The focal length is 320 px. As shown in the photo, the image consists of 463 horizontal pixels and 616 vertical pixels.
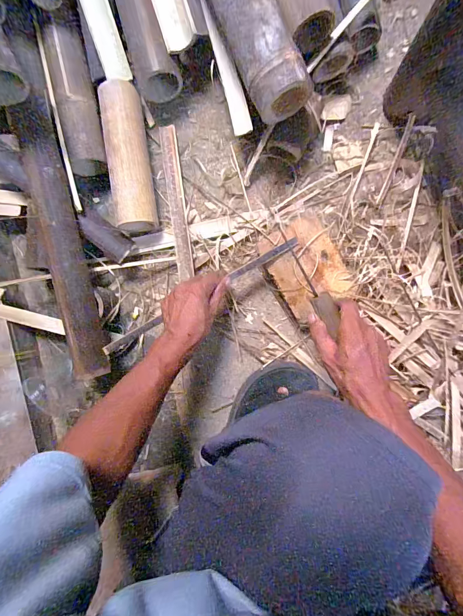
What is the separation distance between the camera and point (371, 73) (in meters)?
0.552

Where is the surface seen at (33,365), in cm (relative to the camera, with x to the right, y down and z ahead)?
(-36.3, 10.5, 59.3)

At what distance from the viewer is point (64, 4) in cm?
51.6

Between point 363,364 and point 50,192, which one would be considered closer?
point 363,364

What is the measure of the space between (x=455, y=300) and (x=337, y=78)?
407mm

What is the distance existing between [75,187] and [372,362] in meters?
0.523

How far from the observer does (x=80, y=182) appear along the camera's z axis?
1.810 feet

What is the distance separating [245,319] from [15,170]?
45.6cm

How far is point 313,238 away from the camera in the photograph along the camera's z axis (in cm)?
53.2

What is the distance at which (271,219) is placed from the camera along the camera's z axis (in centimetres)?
56.8

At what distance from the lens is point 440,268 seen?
1.730ft

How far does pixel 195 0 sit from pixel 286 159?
0.279m

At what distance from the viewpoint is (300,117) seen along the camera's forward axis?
1.674 feet

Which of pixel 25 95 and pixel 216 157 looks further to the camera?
pixel 216 157

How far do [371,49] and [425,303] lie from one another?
435mm

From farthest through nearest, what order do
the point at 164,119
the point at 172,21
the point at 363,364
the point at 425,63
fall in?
the point at 164,119
the point at 172,21
the point at 425,63
the point at 363,364

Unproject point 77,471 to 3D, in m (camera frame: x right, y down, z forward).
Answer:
(-0.131, 0.139, 0.275)

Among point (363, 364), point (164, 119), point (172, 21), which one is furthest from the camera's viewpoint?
point (164, 119)

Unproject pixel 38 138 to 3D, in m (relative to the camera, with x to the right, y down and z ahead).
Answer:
(-0.300, -0.264, 0.503)

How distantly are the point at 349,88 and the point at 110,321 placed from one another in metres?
0.573

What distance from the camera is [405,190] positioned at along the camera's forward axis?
0.540m

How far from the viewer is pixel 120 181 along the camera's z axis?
0.527 m

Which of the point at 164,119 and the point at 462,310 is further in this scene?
the point at 164,119
